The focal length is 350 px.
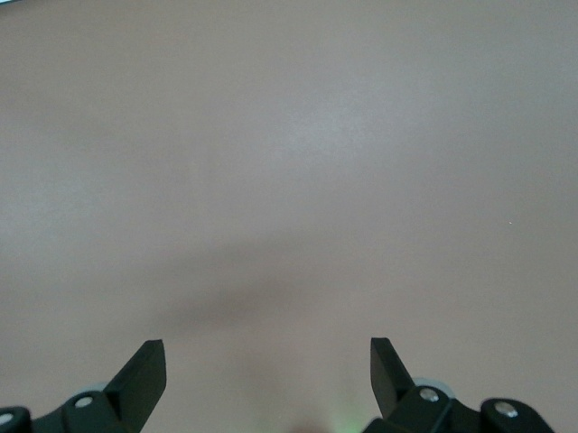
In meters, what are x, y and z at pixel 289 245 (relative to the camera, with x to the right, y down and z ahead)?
(-0.003, 0.053, 0.671)

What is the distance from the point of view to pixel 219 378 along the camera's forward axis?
2.321 ft

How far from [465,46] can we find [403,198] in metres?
0.29

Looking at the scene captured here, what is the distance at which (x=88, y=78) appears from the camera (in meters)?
0.64

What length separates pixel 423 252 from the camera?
669 mm

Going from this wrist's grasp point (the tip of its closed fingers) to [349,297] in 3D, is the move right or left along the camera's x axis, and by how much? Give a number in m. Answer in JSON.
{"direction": "right", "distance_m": 0.124}

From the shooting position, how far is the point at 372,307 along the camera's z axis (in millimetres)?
684

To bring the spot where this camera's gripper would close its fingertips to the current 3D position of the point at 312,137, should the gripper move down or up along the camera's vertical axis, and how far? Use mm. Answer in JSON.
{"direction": "up", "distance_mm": 208}

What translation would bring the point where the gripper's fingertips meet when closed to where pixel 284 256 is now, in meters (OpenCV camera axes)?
(-0.001, 0.015, 0.510)

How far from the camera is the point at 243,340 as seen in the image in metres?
0.70

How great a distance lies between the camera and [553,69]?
62.3 centimetres

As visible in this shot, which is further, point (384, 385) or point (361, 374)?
point (361, 374)

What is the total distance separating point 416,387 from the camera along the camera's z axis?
113mm

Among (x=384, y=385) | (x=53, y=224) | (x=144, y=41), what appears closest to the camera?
(x=384, y=385)

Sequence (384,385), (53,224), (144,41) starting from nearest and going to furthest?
(384,385)
(144,41)
(53,224)

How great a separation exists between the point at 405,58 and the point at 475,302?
483 millimetres

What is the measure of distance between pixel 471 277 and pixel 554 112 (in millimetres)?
338

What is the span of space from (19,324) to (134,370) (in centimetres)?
77.2

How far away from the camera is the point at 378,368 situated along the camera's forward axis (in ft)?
0.46

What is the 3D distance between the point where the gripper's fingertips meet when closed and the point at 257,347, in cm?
57.3

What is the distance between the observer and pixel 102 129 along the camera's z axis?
64.7 centimetres

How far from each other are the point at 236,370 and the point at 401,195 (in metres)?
0.48

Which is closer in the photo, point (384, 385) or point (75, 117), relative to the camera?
point (384, 385)

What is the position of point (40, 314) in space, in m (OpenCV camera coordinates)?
(-0.504, 0.194, 0.695)

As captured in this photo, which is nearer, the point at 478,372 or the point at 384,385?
the point at 384,385

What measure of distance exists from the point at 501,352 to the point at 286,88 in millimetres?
665

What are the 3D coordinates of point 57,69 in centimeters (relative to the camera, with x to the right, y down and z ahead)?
(-42.9, -27.4, 63.5)
